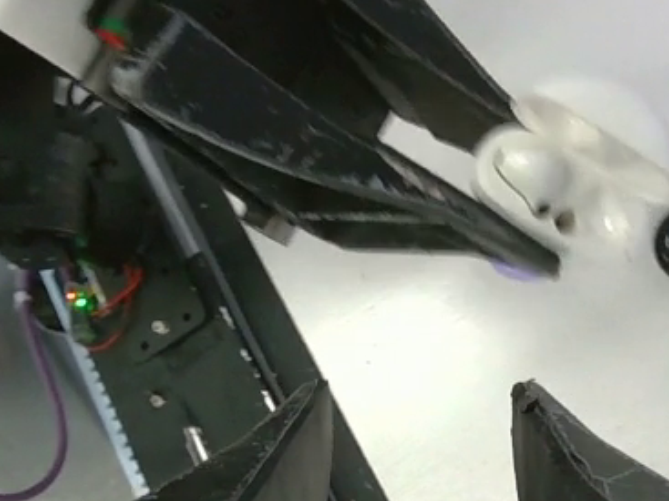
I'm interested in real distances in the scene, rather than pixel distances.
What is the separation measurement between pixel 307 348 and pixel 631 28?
0.978ft

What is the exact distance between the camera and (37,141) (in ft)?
0.96

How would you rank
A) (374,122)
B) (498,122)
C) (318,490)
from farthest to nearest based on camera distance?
(374,122) → (498,122) → (318,490)

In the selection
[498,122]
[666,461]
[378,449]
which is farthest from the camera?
[378,449]

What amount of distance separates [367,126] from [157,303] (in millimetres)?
337

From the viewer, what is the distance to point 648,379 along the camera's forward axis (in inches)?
15.71

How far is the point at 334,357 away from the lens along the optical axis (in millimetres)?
483

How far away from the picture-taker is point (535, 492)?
10.9 centimetres

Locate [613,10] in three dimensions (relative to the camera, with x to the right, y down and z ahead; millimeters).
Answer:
(179, -154, 449)

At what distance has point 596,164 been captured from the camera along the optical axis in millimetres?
172

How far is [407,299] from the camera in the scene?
46.9 cm

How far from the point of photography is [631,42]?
441 mm

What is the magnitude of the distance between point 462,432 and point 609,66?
0.25 meters

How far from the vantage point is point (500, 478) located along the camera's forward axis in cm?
42.3

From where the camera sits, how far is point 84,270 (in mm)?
555

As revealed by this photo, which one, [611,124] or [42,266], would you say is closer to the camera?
[611,124]

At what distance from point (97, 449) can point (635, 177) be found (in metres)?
0.48

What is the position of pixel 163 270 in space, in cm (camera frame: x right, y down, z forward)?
(-12.2, 1.6, 53.5)

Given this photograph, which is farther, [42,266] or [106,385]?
[106,385]

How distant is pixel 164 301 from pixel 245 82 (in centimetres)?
38.1

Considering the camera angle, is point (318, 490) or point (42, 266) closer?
point (318, 490)

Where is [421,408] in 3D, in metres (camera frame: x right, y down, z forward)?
(0.057, 0.103, 0.451)

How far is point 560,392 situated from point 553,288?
65 mm
